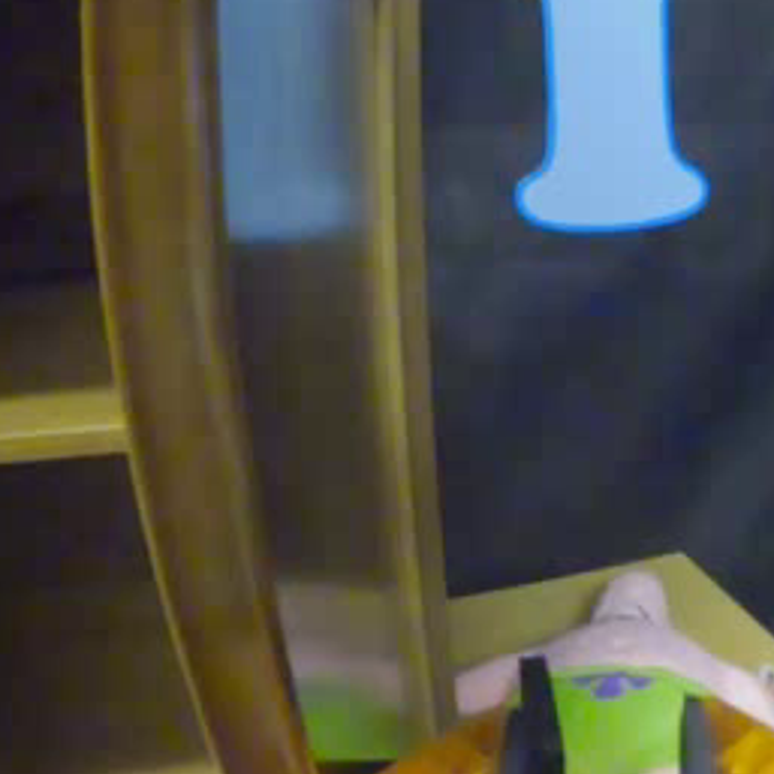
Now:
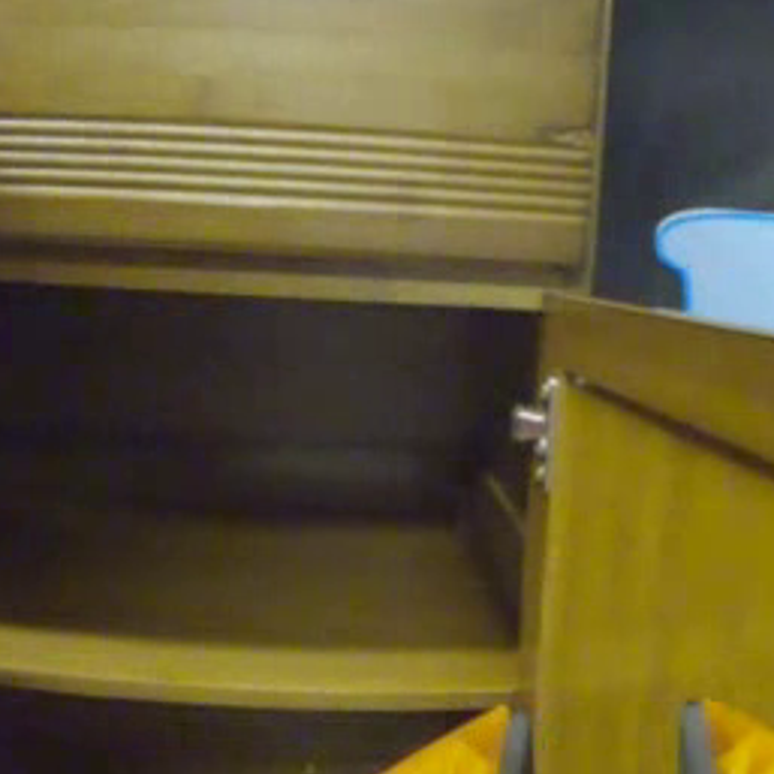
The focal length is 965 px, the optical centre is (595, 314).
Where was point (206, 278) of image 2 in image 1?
out of view
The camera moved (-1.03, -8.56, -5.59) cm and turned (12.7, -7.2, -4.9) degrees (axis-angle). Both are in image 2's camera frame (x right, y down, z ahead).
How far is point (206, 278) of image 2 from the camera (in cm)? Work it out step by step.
In image 1: out of view, so can't triangulate
Estimated depth ≈ 36.7 cm
